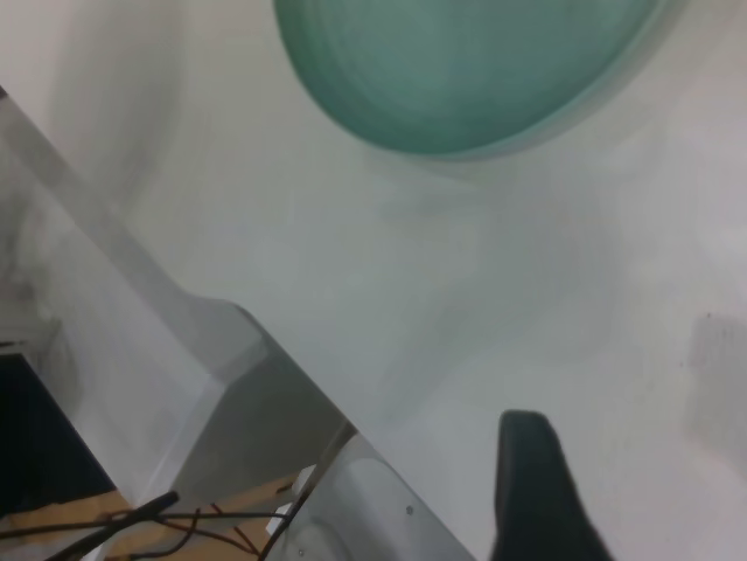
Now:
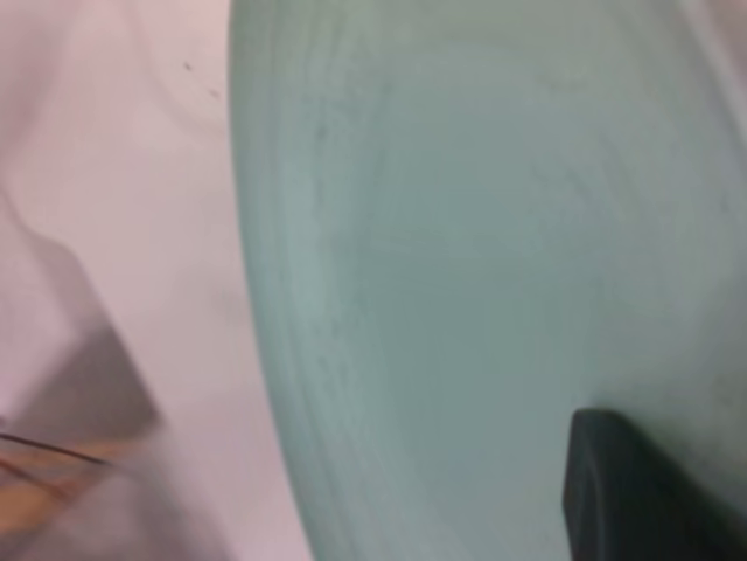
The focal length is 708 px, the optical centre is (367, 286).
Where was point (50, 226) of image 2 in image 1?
[197, 279]
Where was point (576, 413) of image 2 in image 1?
moved
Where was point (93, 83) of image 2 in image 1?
[212, 114]
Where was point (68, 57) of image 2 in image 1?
[177, 93]
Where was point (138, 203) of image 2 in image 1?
[292, 235]
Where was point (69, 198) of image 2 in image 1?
[211, 245]
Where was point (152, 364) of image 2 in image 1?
[349, 411]
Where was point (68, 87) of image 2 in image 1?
[184, 125]
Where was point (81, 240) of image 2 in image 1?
[235, 288]
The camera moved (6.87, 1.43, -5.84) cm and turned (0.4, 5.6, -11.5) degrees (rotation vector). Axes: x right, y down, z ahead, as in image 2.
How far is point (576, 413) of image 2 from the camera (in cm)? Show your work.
Match in image 1: it moved, so can't triangulate
Estimated depth ≈ 12.5 cm
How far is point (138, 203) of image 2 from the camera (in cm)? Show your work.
Match in image 1: (292, 235)
Lens distortion: small
Corrected for the turn = (292, 235) rotated by (-0.4, -5.6, 11.5) degrees = (233, 218)
Disparity in x = 233 − 138 = 95 px
Pixels from centre = 233 − 367 = -134 px
Depth = (focal length × move right − pixels from centre × move ahead) ÷ disparity = (708 × 6.87 − (-134) × (-5.84)) ÷ 95 = (4863.96 − 782.56) ÷ 95 = 4081.4 ÷ 95 = 43.0 cm
